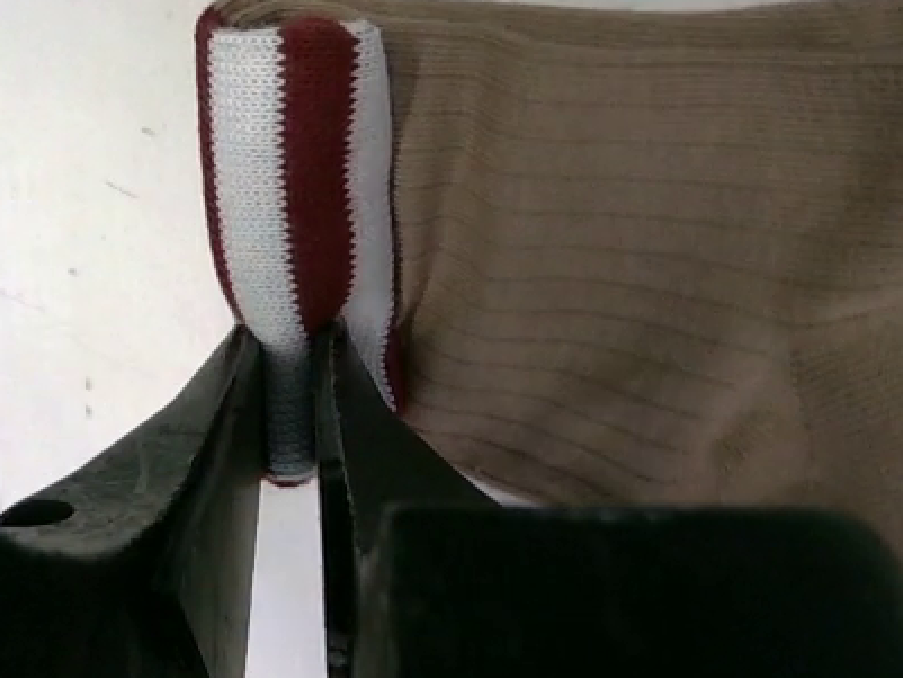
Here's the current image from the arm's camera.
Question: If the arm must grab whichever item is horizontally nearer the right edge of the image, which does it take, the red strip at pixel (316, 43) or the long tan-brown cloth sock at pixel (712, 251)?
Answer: The long tan-brown cloth sock

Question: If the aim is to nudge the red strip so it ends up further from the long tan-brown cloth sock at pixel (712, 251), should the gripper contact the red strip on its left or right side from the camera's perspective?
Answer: Right

